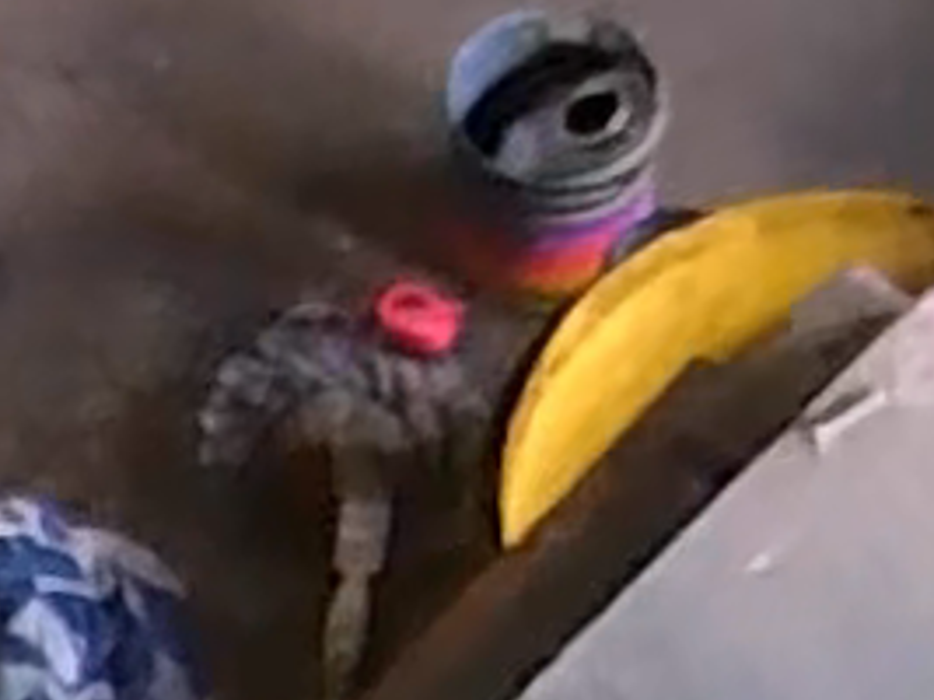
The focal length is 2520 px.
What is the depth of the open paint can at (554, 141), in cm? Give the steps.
Edges: (540, 13), (540, 304)
Real size ≈ 14.6 cm
Size in the image = 304 - 13 = 291 px
Distance = focal length * real size / size in the image = 2520 * 14.6 / 291 = 126.4 cm
